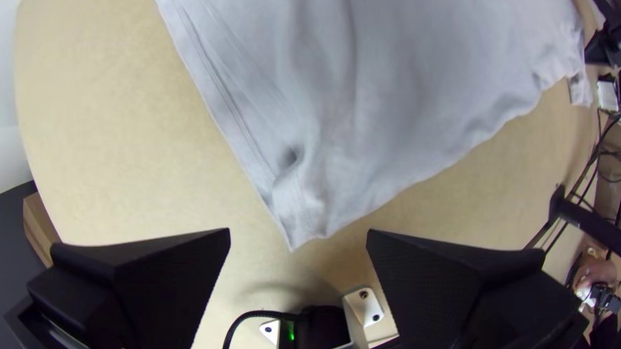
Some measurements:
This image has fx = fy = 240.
Roughly how far is pixel column 295, row 1 from pixel column 246, row 316 in the actual scene?
They're about 0.246m apart.
What depth does the camera see pixel column 294, row 298 at?
Pixel column 294, row 298 sits about 0.193m away.
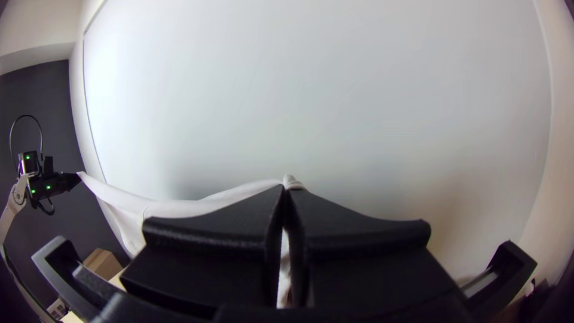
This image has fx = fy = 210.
Roughly how far is pixel column 272, row 151 from pixel column 186, row 128 in the actual scene?
They're about 0.176m apart.
What depth does the camera see pixel column 272, row 151 at?
Pixel column 272, row 151 sits about 0.324m away.
